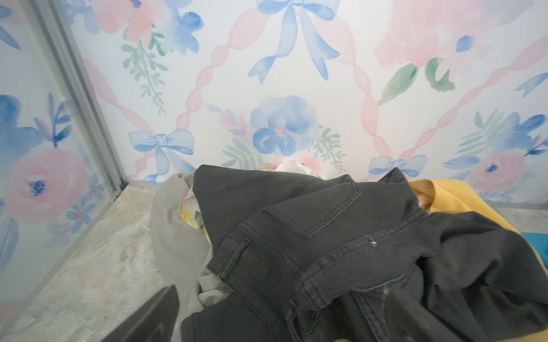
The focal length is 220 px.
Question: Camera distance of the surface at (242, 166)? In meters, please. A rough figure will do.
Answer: 0.53 m.

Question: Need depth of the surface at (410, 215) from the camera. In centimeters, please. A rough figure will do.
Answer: 27 cm.

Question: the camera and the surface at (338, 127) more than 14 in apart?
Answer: Yes.

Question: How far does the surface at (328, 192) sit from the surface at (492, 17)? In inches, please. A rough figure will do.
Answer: 17 in.

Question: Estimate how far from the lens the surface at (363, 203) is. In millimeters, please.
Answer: 259 mm.

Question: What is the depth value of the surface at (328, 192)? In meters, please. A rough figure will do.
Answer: 0.27 m.

